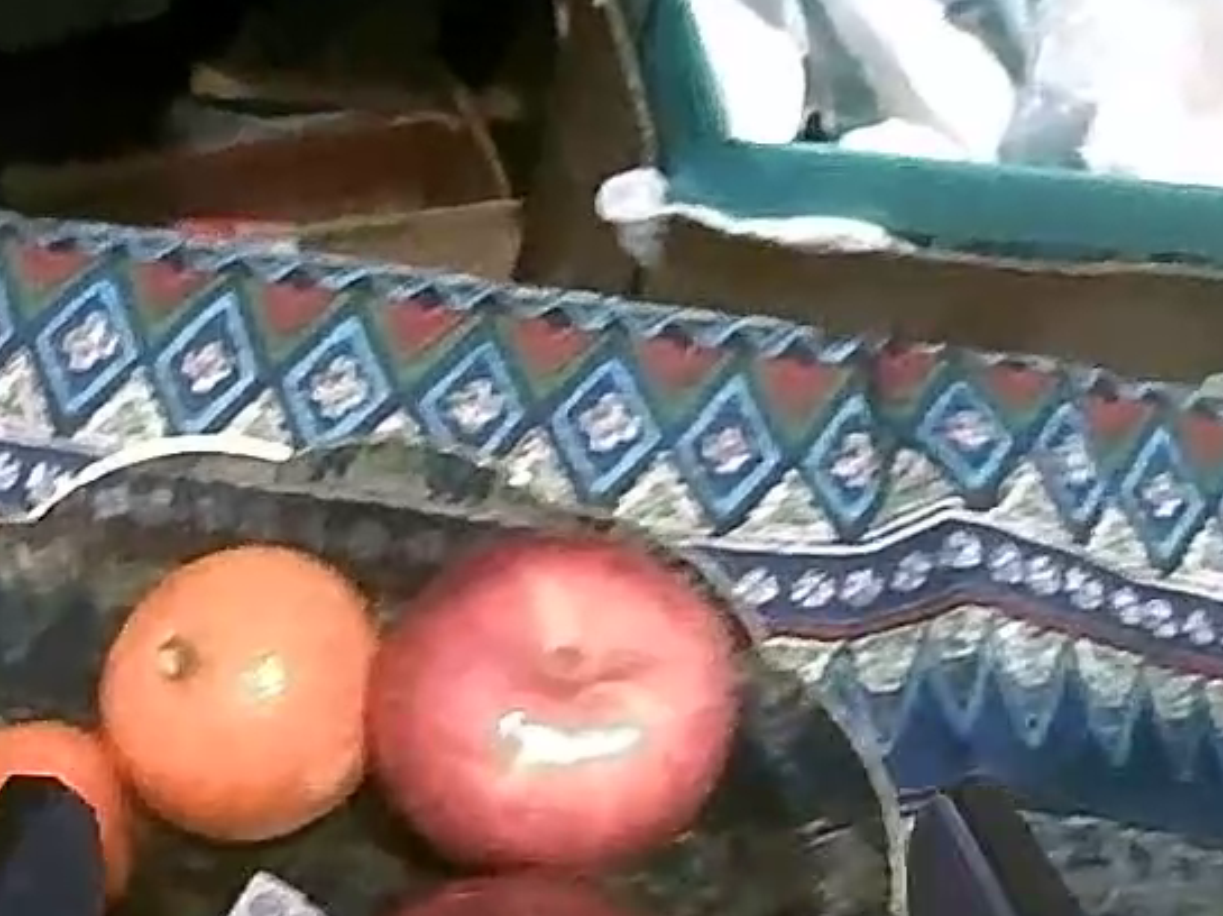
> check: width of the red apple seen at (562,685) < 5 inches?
yes
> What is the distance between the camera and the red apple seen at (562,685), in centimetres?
around 25.8 centimetres
